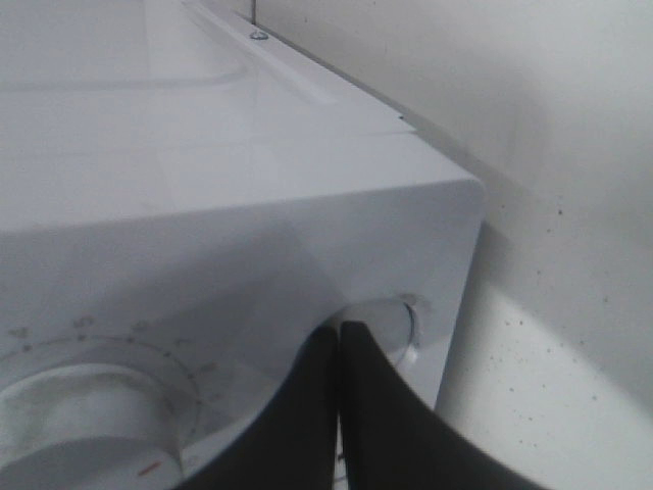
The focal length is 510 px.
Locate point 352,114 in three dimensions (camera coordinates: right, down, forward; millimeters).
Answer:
(7, -31, 142)

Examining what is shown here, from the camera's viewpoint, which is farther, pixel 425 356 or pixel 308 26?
pixel 308 26

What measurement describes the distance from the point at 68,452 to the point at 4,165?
0.169ft

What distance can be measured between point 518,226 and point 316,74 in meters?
0.088

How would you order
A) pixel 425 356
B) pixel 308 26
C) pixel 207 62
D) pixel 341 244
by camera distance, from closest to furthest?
1. pixel 341 244
2. pixel 425 356
3. pixel 207 62
4. pixel 308 26

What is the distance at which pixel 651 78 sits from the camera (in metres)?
0.092

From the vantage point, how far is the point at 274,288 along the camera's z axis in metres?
0.103

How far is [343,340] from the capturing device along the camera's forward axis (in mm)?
107

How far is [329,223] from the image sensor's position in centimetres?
10.1

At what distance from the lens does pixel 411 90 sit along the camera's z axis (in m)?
0.164

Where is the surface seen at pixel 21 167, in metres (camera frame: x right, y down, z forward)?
(-0.055, -0.011, 0.094)

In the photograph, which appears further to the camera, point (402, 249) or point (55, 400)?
point (402, 249)

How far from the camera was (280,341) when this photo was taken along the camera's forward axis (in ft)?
0.359

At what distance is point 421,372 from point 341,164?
6.1 cm

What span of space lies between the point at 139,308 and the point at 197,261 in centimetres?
1.3

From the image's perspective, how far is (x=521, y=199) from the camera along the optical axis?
0.127m

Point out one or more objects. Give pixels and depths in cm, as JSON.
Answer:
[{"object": "small round button", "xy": [400, 320], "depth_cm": 12.3}, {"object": "knob", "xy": [71, 413], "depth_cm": 8.5}]

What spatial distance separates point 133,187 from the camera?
0.304ft
